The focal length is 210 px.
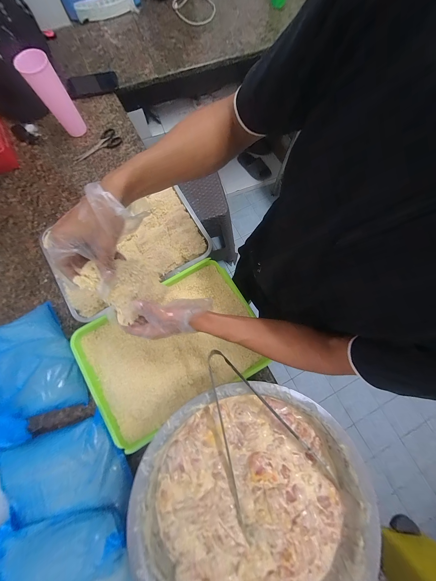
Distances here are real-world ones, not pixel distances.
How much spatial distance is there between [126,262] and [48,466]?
43.2cm

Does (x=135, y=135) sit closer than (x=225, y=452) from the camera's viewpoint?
No

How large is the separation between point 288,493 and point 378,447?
1.344 m

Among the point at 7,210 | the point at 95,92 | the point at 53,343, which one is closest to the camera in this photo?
the point at 53,343

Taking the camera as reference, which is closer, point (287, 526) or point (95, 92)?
point (287, 526)

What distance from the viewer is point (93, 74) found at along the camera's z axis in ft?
2.309

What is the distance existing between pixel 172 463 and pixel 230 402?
0.156 metres

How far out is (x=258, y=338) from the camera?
13.90 inches

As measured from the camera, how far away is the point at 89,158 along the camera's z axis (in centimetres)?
64.0

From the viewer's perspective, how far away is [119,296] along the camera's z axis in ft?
1.073

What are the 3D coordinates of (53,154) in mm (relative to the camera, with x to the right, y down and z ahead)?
(-510, -420, 637)

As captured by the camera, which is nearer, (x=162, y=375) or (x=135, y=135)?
(x=162, y=375)

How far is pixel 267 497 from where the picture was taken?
0.389 m

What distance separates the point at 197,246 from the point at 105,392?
0.393 meters

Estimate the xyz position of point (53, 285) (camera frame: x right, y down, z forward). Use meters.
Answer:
(-0.441, -0.013, 0.551)

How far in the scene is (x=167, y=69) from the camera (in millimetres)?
715

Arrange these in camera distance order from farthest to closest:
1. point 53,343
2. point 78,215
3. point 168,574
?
point 53,343 > point 168,574 > point 78,215

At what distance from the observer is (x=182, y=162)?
12.14 inches

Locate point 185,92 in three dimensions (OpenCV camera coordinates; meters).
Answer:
(-0.128, -0.778, 0.808)

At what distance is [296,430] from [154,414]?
29.8cm

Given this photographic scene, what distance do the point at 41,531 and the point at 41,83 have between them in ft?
3.176

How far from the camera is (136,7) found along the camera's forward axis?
0.766 meters

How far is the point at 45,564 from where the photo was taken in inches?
12.96
